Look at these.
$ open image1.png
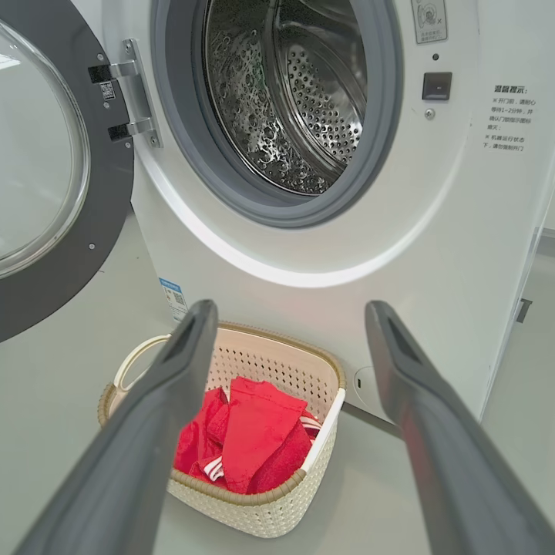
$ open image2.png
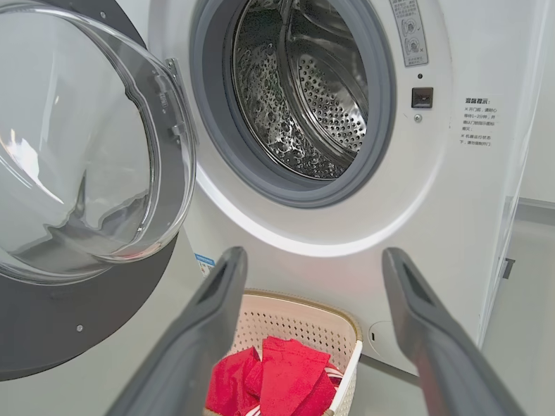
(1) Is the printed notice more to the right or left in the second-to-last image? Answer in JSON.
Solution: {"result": "right"}
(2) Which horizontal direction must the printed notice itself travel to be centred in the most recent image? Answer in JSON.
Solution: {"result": "left"}
